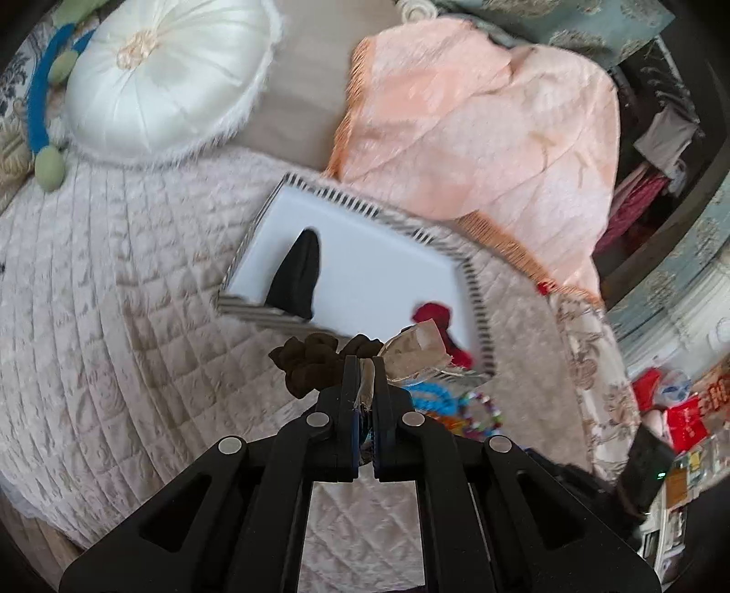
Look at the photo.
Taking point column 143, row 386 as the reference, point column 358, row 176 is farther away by 12.2 inches.
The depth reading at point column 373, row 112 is 15.1 inches.
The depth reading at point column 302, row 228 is 14.3 inches.
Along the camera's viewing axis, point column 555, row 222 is 21.3 inches out.
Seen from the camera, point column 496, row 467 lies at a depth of 2.3 inches.
